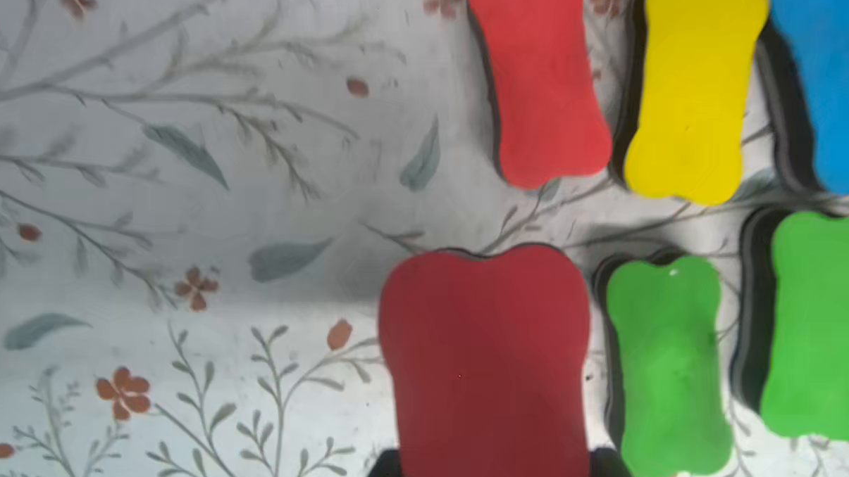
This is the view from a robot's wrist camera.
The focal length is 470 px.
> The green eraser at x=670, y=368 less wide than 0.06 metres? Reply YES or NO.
YES
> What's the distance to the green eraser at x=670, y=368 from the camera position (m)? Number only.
0.160
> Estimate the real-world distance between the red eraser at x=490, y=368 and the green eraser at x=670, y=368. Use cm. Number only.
10.2
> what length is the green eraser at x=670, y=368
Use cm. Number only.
6.8
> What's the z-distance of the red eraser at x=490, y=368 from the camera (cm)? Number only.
8.2
